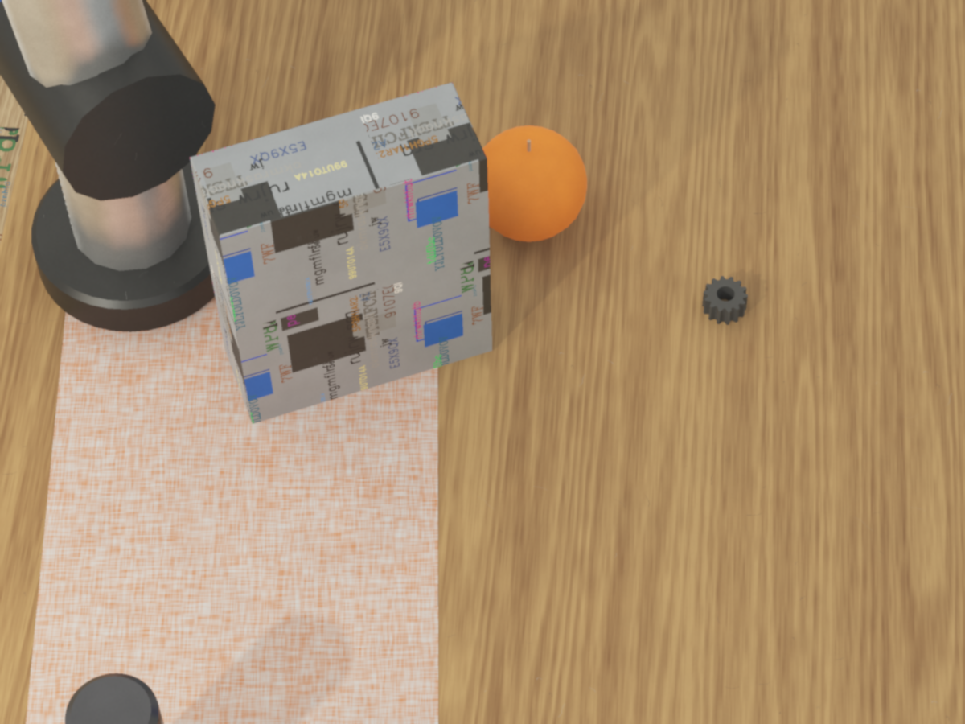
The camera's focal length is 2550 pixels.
the gear located at 725,293 distance from the spot at pixel 409,290	24 cm.
depth at the gear located at 725,293	174 cm.
estimated depth of the spot at pixel 552,60	186 cm.
sensor-to-spot at pixel 924,573 distance	162 cm.
more distant: the box located at 349,250 or the spot at pixel 862,63	The spot at pixel 862,63.
camera-to-spot at pixel 79,277 distance	172 cm.
